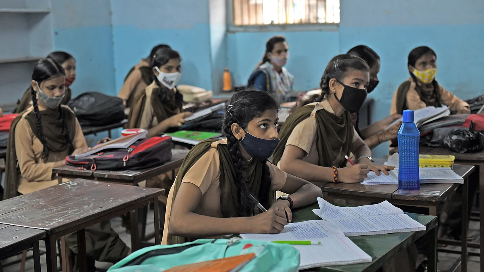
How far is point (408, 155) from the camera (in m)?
2.365
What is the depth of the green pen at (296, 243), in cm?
171.8
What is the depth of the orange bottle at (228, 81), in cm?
657.8
